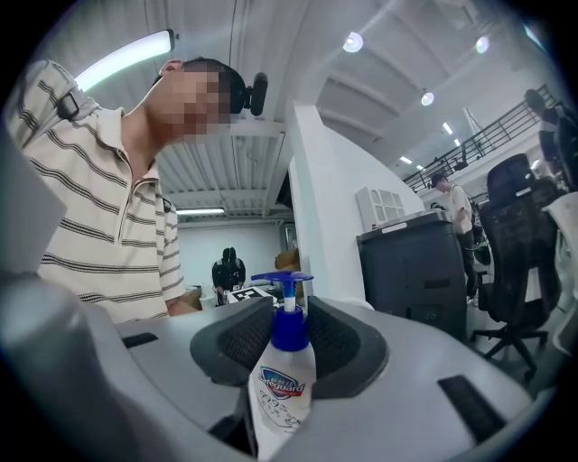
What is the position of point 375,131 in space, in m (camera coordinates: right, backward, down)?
(3.325, -4.098, -3.876)

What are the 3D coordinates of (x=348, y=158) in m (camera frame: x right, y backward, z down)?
(1.081, -2.246, -1.343)

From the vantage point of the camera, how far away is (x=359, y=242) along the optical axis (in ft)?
2.59

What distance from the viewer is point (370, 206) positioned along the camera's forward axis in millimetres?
1794

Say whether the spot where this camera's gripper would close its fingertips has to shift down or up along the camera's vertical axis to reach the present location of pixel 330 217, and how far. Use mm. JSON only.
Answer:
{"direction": "up", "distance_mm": 126}

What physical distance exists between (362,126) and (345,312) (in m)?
6.24

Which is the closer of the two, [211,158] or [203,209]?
[211,158]

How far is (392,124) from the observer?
3658mm

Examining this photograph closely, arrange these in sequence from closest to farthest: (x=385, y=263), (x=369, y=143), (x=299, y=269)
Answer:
(x=385, y=263) → (x=299, y=269) → (x=369, y=143)

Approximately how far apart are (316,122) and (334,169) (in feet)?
1.71

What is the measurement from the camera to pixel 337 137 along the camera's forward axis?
2360 mm

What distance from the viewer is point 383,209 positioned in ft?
6.01

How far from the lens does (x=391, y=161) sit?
4.23 meters

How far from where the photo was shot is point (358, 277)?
719 millimetres

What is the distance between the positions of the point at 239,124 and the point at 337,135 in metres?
2.00

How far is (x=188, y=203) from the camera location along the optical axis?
2.93m

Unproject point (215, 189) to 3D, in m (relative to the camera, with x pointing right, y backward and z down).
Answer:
(-1.565, -2.602, -0.878)

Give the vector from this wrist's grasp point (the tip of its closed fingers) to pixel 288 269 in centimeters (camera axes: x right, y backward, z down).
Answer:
(-1.0, -169.8, 47.2)

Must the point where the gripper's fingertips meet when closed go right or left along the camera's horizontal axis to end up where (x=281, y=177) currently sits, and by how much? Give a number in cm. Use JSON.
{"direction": "left", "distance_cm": 14.0}

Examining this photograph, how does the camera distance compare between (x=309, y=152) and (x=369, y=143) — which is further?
(x=369, y=143)

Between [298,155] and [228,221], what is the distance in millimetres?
3465

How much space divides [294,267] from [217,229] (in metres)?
3.05

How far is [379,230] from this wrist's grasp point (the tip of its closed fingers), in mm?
704

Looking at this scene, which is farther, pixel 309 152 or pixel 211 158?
pixel 211 158

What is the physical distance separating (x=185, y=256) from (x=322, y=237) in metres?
4.30

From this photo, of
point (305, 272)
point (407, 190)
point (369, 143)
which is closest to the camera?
point (305, 272)

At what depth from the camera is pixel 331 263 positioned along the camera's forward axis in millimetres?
693
